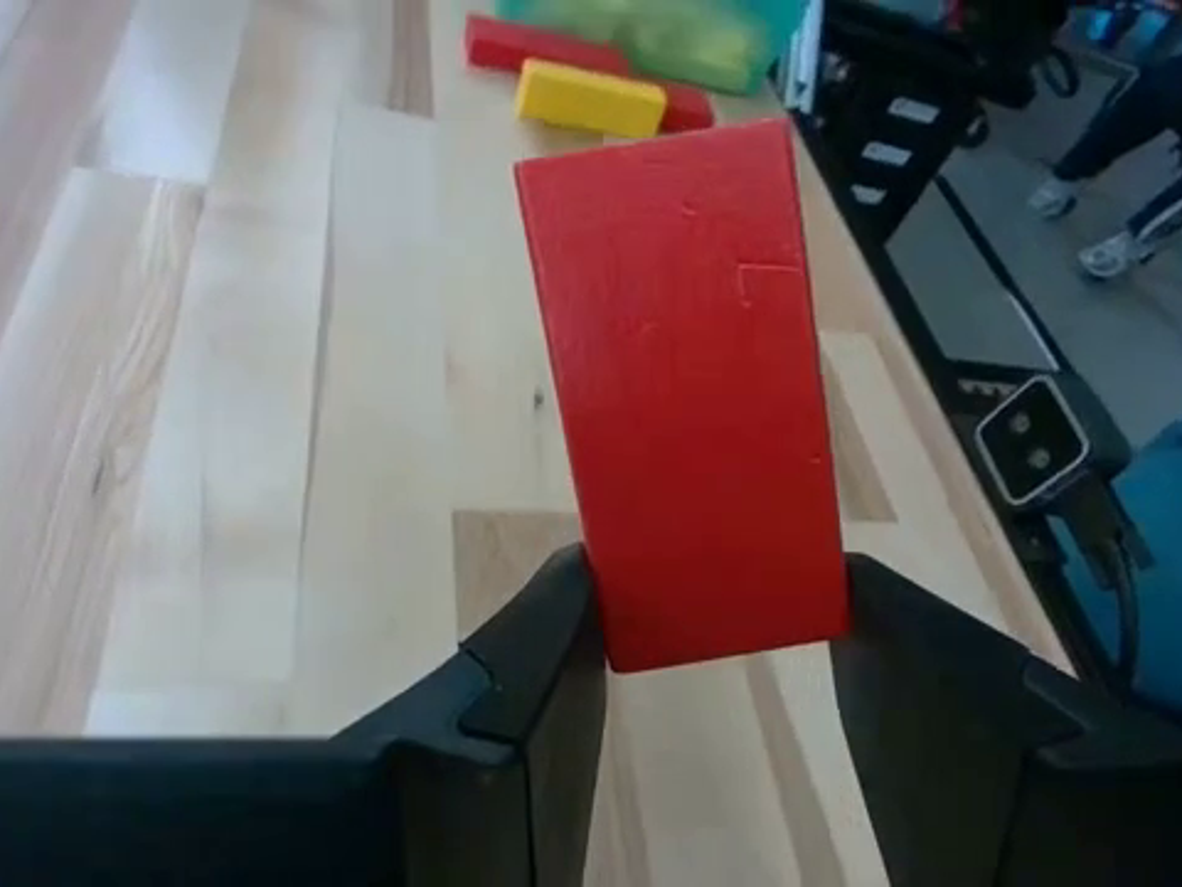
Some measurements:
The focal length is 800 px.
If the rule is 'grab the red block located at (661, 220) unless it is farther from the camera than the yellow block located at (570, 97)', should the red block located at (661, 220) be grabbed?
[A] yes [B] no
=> [A] yes
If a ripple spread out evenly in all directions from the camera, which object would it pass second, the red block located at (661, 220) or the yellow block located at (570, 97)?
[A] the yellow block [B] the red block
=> [A] the yellow block
